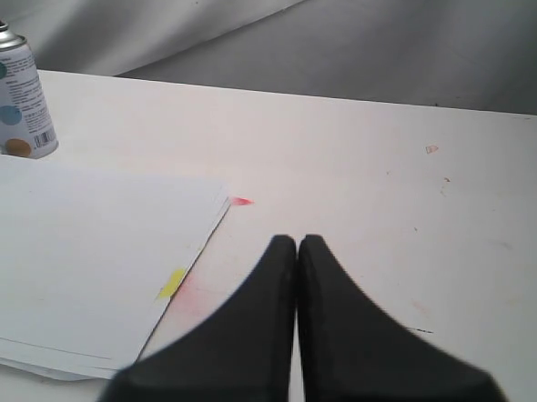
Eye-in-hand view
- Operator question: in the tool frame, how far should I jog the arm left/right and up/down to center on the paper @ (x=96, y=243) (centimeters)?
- It's 17.1 cm left and 13.0 cm down in the gripper's frame.
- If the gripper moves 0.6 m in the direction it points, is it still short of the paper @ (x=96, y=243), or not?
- No.
